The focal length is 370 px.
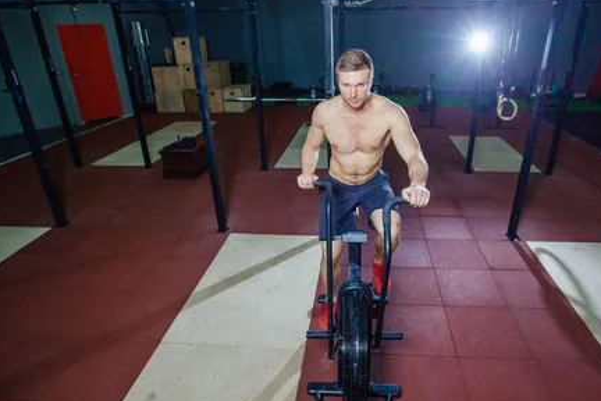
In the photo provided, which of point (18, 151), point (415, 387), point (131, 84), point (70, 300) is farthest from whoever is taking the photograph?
point (18, 151)

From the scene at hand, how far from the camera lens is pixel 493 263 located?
3175 millimetres

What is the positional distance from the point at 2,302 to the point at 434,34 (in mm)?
11193

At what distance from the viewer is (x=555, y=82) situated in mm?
10330

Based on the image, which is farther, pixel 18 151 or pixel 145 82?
pixel 145 82

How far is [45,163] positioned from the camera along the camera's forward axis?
4145mm

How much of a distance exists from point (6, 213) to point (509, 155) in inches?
280

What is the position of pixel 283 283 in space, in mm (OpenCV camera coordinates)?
(-125, 691, 3134)

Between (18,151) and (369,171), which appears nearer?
(369,171)

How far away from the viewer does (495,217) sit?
3970 mm

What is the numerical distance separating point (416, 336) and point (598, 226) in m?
2.79

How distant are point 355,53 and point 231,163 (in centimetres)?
432

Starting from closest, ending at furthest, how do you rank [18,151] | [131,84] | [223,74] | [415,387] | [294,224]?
[415,387], [294,224], [131,84], [18,151], [223,74]

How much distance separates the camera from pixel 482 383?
6.92 feet

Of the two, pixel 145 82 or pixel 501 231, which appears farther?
pixel 145 82

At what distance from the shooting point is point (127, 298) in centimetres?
312

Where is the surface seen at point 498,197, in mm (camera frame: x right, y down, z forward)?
(2576, -48, 4469)

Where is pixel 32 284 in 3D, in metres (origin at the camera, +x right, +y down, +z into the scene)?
(-2.20, 0.70, 3.39)

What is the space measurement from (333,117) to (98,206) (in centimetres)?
356

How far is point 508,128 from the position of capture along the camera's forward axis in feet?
24.5

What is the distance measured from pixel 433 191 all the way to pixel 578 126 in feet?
17.7

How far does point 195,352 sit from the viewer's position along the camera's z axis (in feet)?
8.37

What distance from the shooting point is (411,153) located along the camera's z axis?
2.25m
